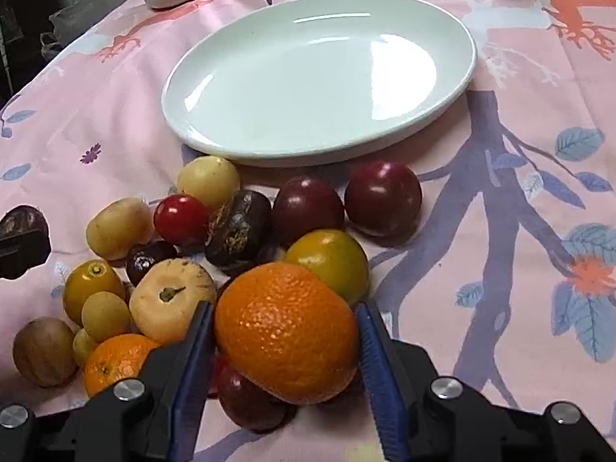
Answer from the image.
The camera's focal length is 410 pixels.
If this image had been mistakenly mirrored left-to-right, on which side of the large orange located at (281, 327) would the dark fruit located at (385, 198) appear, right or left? left
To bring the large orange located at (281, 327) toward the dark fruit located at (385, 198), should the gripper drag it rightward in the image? yes
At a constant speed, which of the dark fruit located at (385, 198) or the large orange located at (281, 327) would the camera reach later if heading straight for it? the dark fruit
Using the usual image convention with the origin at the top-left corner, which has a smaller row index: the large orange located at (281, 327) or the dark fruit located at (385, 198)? the dark fruit
